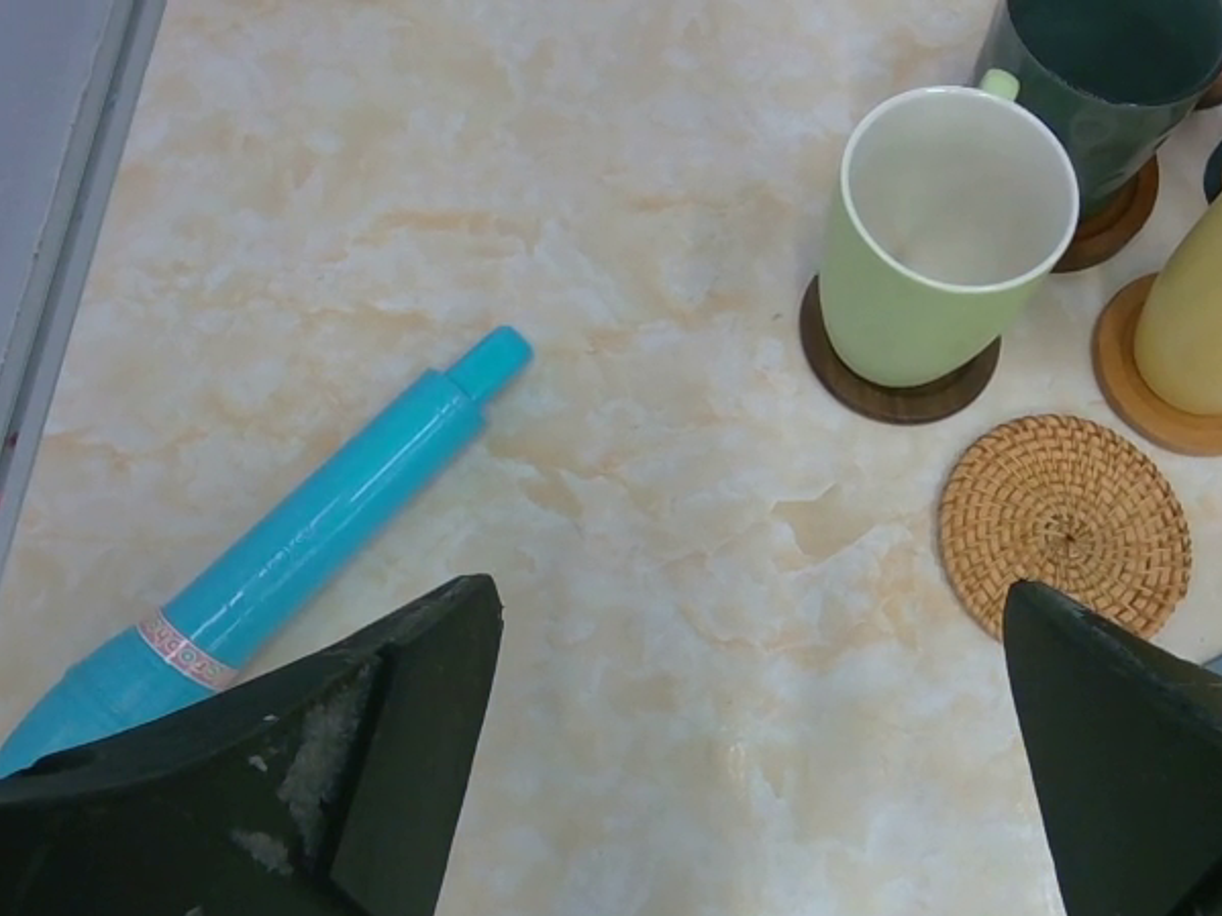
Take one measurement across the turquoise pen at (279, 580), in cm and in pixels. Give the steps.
True size ~ 3.3 cm
Opposite edges: (243, 537), (302, 607)
Apparent size = sqrt((302 - 243)**2 + (607 - 537)**2) = 92 px
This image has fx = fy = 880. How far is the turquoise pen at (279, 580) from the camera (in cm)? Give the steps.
Distance = focal length * true size / apparent size = 880 * 3.3 / 92 = 31.6 cm
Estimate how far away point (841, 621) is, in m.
0.358
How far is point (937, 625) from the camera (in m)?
0.360
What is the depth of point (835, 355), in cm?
38.3
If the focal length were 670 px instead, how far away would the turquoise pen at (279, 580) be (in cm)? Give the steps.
Distance = focal length * true size / apparent size = 670 * 3.3 / 92 = 24.0 cm
